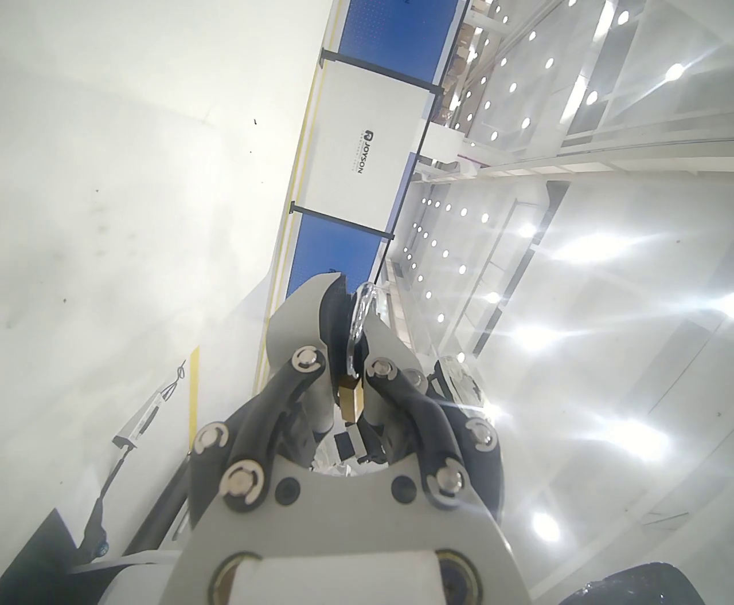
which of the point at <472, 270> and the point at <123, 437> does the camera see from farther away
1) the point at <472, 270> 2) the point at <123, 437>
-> 1
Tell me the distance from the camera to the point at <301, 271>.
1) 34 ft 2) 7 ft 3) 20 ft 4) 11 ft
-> 4
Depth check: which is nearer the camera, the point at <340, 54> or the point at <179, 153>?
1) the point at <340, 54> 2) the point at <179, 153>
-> 2
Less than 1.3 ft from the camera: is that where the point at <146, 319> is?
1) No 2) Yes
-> 2
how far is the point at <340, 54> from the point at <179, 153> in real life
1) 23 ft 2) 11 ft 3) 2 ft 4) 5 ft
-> 2
